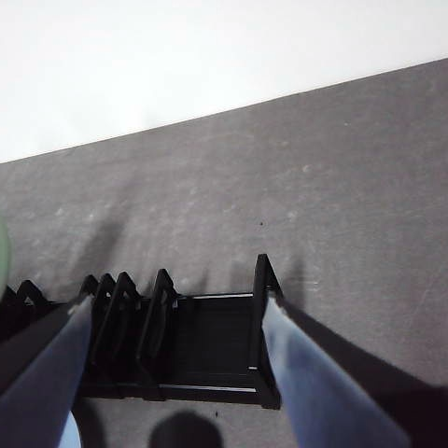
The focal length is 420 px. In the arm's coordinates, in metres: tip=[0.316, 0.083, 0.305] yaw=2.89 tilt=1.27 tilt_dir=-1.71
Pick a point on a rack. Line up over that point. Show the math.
Rack: at (208, 345)
Spot straight below the gripper: below the picture
Offset right in the picture: about -0.062 m
Offset up in the picture: about 0.174 m
Picture right, in the arm's axes = (cos(yaw), sin(yaw)) = (cos(2.89), sin(2.89)) = (-0.969, 0.249)
Picture up, in the arm's axes = (-sin(yaw), cos(yaw)) = (-0.249, -0.969)
Move = offset right * picture right + offset up * picture up = -0.062 * (-0.969, 0.249) + 0.174 * (-0.249, -0.969) = (0.017, -0.184) m
New position = tip + move = (0.316, 0.083) + (0.017, -0.184) = (0.333, -0.101) m
Length of the move = sqrt(0.017^2 + (-0.184)^2) = 0.185 m
Lined up before moving (within 0.02 m)? 0.185 >= 0.02, so no
